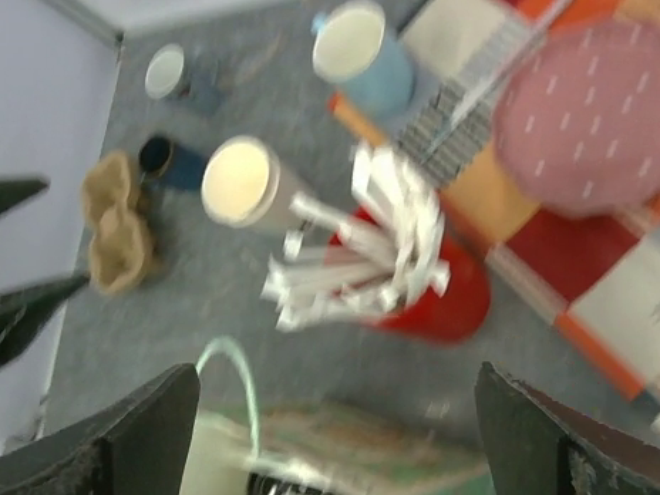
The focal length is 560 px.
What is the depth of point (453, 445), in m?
0.55
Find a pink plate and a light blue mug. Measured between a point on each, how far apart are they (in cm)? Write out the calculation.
Pink plate: at (605, 115), depth ≈ 53.0 cm
Light blue mug: at (386, 80), depth ≈ 58.8 cm
Difference in the image plane ≈ 21.4 cm
Depth difference = 58.8 − 53.0 = 5.8 cm
Total distance = √(difference in the image plane² + depth difference²) = √(21.4² + 5.8²) = 22.2 cm
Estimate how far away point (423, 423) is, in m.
0.57
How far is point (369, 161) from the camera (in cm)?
42.4
